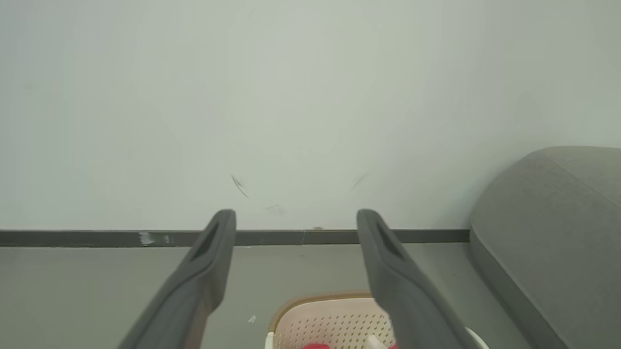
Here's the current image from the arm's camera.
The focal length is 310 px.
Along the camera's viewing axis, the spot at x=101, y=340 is 0.462 m out.
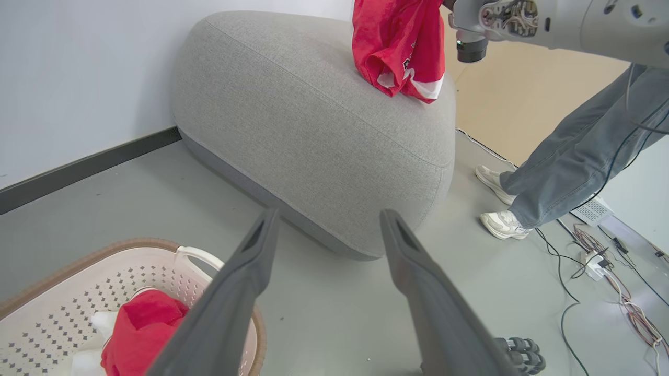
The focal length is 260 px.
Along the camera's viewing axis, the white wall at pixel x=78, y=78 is 0.373 m out.
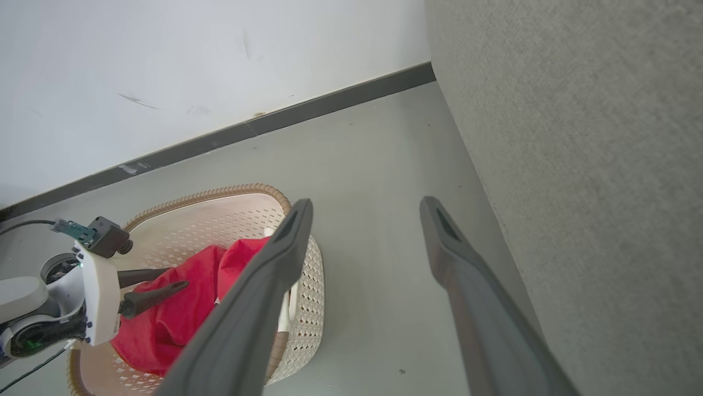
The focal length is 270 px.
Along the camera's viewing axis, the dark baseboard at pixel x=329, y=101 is 0.549 m out.
